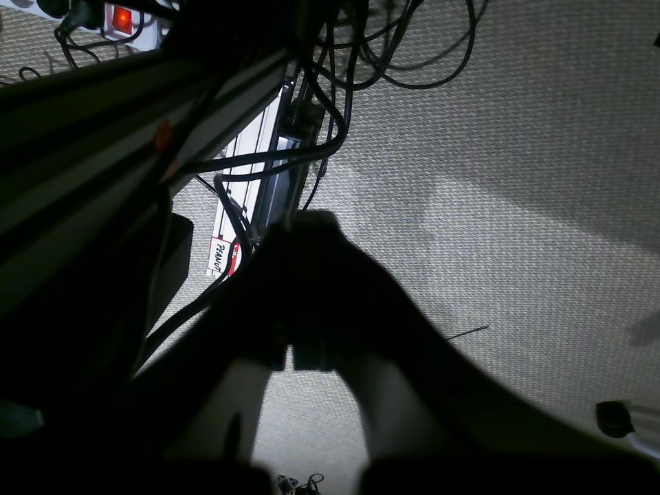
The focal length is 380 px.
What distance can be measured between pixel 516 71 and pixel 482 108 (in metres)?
0.056

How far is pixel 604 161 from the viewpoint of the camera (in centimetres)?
55.2

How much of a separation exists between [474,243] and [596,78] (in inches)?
10.83

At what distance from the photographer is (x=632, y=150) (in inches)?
21.29

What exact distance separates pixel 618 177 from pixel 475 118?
0.231 meters

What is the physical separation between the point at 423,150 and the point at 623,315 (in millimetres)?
499

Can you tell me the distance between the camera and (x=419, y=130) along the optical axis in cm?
54.3

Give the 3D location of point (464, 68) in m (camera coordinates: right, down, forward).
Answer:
(0.172, -0.231, 0.496)

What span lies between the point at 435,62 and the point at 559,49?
147mm

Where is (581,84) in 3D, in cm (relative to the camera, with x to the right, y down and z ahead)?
(32.1, -20.9, 49.7)

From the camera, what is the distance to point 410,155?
1.853 ft

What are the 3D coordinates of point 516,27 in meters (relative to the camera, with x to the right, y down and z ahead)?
(0.226, -0.267, 0.468)

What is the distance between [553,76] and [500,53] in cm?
7.6

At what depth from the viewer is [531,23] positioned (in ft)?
1.525

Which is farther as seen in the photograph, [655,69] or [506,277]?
[506,277]

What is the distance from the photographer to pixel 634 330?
0.725 meters

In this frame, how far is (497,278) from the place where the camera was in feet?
2.227

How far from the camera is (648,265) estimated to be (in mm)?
644

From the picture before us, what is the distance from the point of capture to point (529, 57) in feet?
1.591
